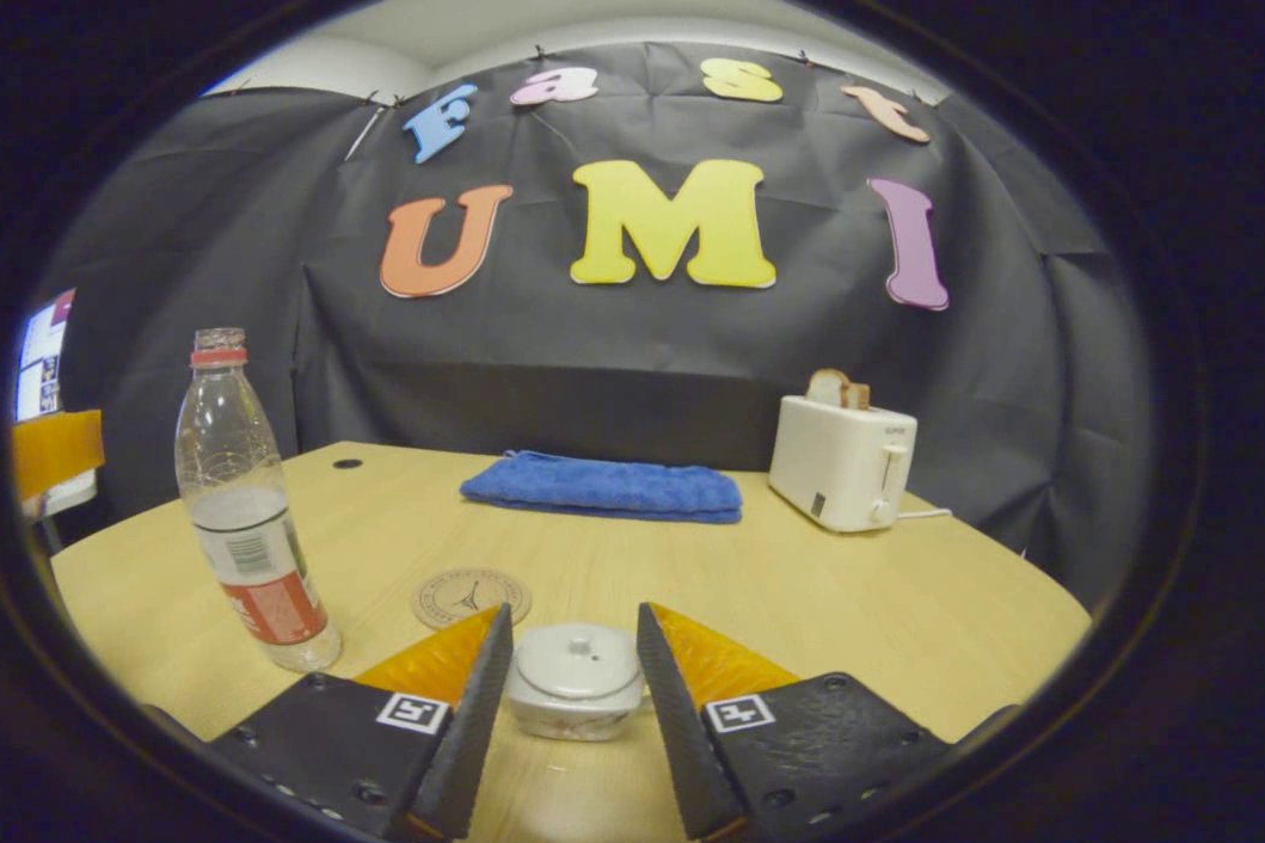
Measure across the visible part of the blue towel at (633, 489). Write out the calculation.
True span ≈ 34.8 cm
Edge pixels: (476, 476), (739, 499)
Span in the image = sqrt((739 - 476)^2 + (499 - 476)^2) = 264 px
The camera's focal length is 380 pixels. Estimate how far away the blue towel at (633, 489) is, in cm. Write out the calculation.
Depth = focal length * true span / span in the image = 380 * 34.8 / 264 = 50.1 cm
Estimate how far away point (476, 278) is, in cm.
69.1
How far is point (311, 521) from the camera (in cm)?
35.9
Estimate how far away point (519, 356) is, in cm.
68.2
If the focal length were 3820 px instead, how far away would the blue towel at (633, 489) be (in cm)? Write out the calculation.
Depth = focal length * true span / span in the image = 3820 * 34.8 / 264 = 503.5 cm
